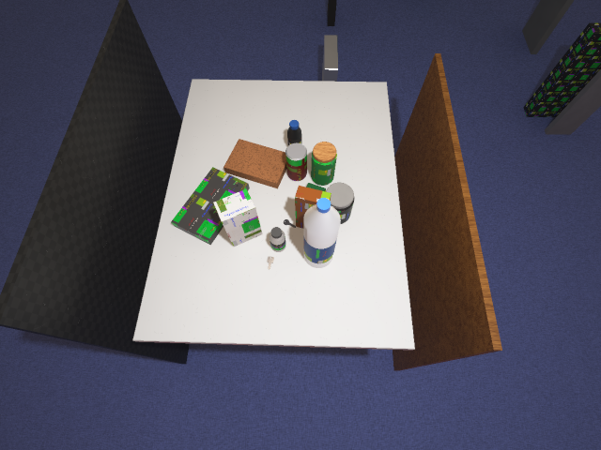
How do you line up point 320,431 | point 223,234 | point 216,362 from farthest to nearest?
point 216,362 > point 320,431 > point 223,234

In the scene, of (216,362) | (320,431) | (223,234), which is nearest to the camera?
(223,234)

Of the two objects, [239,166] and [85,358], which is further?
[85,358]

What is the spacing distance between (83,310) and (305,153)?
74.5cm

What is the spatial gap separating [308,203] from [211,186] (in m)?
0.36

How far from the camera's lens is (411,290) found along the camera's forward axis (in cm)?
143.8

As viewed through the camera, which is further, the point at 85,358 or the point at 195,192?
the point at 85,358

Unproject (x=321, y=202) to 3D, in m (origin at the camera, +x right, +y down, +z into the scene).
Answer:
(0.046, -0.050, 0.757)

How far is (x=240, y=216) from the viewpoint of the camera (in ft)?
2.98

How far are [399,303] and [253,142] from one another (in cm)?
69.3

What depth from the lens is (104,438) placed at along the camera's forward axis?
1.58 metres

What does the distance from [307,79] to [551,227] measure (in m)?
1.85

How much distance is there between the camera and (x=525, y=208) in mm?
2068

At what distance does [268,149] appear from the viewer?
116.1 cm

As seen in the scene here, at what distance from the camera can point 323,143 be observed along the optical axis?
103.9 cm

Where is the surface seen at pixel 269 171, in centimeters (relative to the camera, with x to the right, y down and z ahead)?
(-10.2, -17.5, 112.4)

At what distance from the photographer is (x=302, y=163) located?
3.489 ft

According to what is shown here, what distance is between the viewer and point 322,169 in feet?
3.44

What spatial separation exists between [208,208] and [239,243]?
149 millimetres

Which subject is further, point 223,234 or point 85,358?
point 85,358

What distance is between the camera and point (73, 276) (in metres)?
0.87

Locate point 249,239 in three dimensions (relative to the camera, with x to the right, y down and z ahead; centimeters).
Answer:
(-15.5, 4.4, 105.2)

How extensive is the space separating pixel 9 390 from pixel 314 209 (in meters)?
1.87
